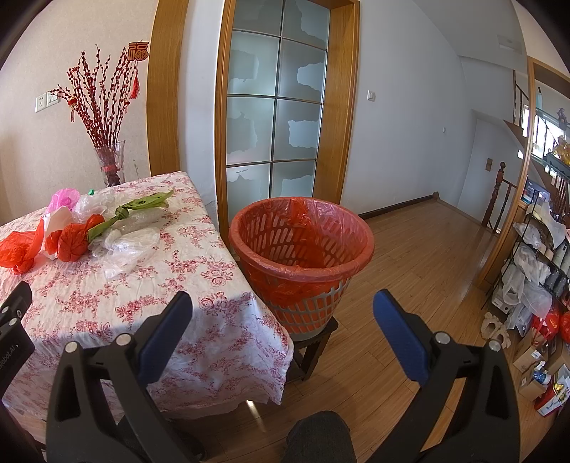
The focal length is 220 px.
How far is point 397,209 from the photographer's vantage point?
2559mm

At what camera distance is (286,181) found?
184.2cm

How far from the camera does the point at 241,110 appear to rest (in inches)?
52.58

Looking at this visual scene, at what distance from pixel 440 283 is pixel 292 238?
150.6cm

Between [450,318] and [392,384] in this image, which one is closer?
[392,384]

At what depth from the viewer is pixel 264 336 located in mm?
276

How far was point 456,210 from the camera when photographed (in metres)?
2.93

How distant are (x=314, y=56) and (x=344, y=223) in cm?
164.4

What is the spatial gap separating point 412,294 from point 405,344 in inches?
59.88

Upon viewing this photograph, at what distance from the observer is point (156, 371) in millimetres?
62

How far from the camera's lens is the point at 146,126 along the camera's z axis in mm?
829

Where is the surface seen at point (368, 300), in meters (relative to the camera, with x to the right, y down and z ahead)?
(0.525, 0.418, 1.235)

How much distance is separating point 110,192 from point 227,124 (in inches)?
48.33

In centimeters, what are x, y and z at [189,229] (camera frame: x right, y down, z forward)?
(-17.1, -0.5, 37.2)

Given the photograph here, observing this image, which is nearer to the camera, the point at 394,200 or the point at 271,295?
the point at 271,295

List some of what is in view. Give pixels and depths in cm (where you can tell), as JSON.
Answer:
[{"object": "glass door", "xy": [277, 118]}, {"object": "orange lined basket", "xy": [301, 246], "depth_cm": 59.5}]

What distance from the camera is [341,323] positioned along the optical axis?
108.8 cm

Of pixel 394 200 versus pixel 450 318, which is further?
pixel 394 200
